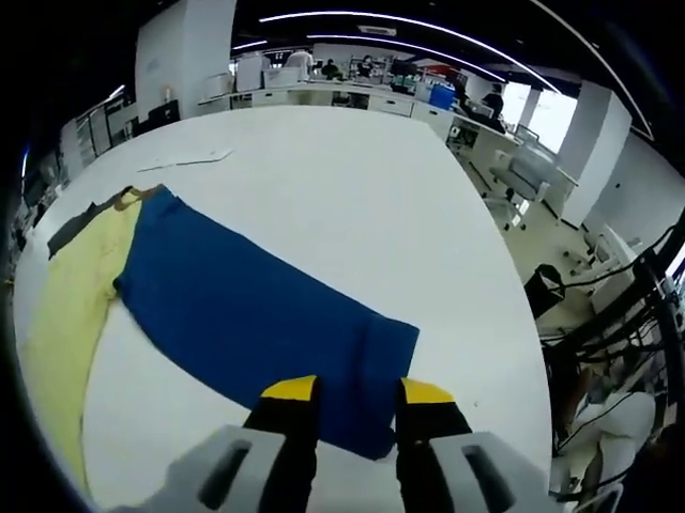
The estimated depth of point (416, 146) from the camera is 43.6 centimeters.
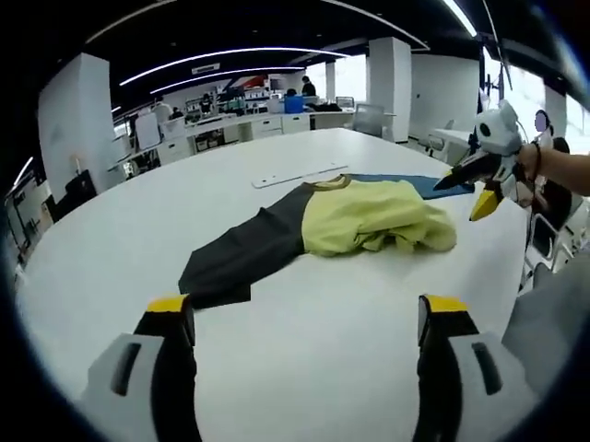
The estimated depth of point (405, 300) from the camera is 21.0 centimeters.
